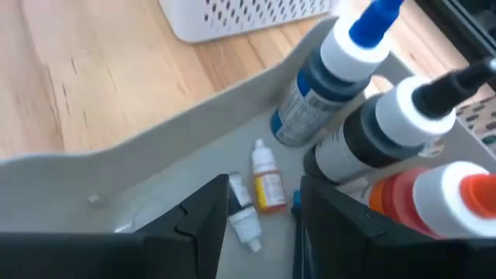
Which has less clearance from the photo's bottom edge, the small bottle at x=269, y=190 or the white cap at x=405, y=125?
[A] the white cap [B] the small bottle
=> [B] the small bottle
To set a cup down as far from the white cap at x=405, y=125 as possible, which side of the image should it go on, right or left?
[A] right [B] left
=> [B] left
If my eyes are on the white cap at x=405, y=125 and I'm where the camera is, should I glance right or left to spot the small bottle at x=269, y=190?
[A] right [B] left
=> [B] left
